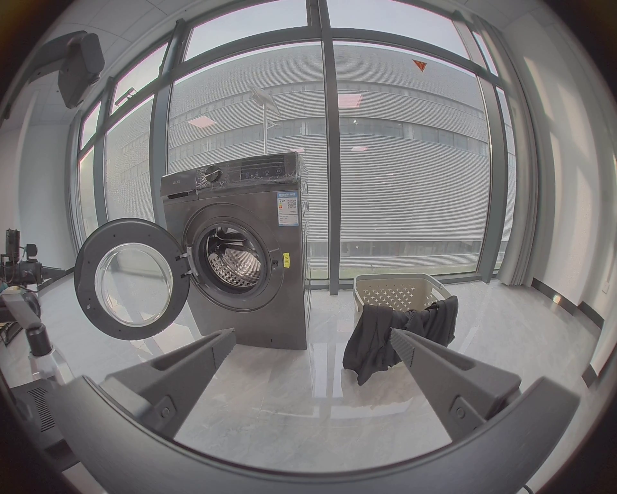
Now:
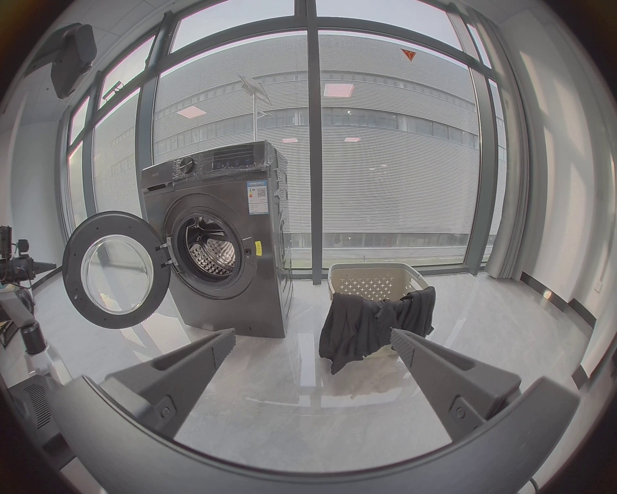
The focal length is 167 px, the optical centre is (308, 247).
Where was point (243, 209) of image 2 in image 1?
[272, 221]
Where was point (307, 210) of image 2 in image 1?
[323, 221]
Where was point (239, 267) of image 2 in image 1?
[265, 279]
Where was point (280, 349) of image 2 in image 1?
[302, 360]
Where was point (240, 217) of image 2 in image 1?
[268, 228]
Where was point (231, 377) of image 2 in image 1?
[253, 391]
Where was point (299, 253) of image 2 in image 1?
[313, 262]
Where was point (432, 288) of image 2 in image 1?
[455, 298]
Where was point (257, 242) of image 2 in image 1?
[286, 254]
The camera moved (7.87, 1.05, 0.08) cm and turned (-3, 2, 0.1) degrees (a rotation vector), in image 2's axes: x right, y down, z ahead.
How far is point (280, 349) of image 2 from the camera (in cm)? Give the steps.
Same point in image 1: (302, 360)
Lens distortion: too large to triangulate
Depth ≈ 69.4 cm
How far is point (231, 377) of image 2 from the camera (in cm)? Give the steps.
Same point in image 1: (253, 391)
Lens distortion: too large to triangulate
Depth ≈ 53.7 cm
